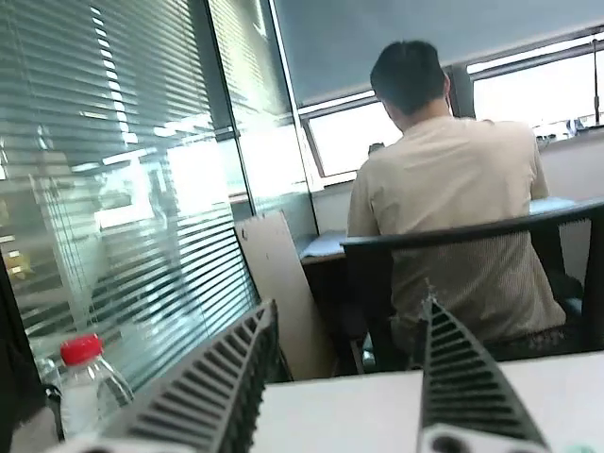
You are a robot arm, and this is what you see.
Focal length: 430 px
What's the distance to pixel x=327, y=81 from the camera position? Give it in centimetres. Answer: Around 212.9 cm.
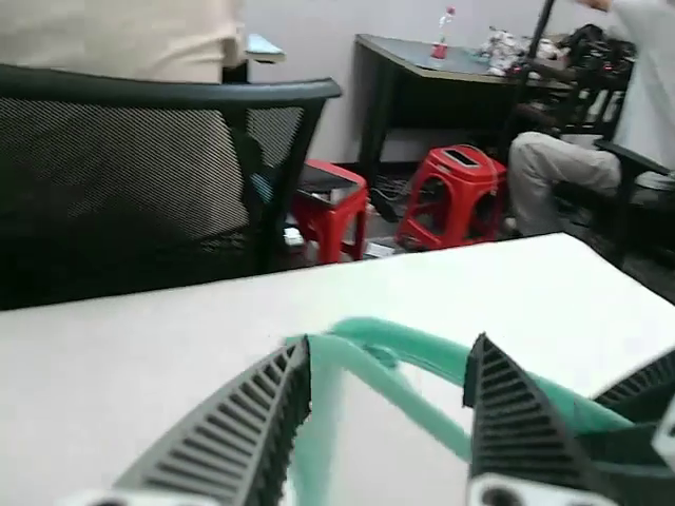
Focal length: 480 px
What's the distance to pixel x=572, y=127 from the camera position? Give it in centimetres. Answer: Around 190.2 cm.
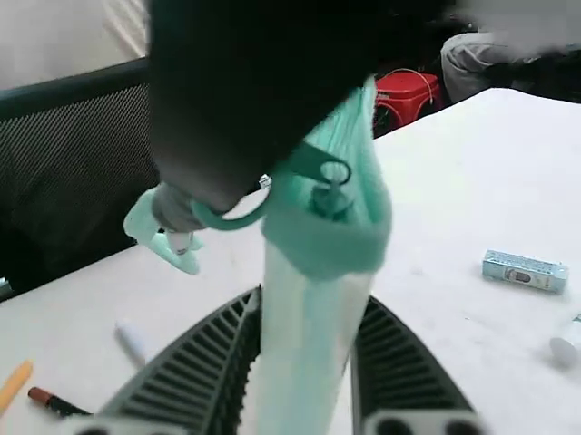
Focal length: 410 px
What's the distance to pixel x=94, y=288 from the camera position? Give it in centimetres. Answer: Around 41.4 cm.
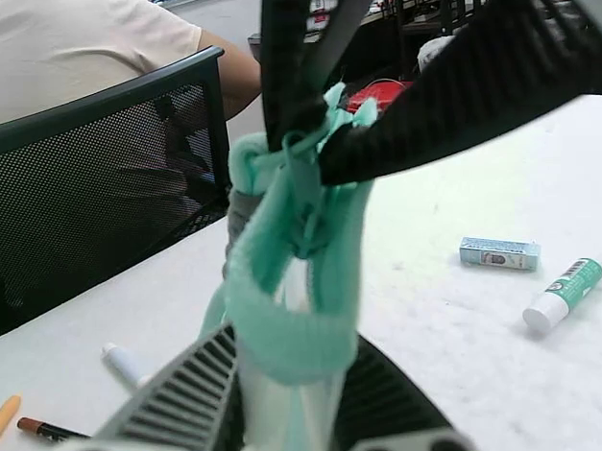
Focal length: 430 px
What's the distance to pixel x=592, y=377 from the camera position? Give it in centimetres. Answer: Around 24.9 cm.
